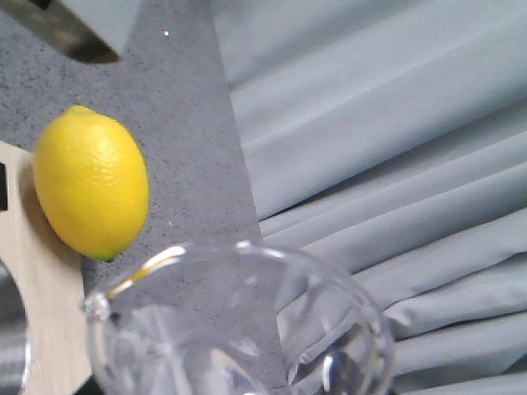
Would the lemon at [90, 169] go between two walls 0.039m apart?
no
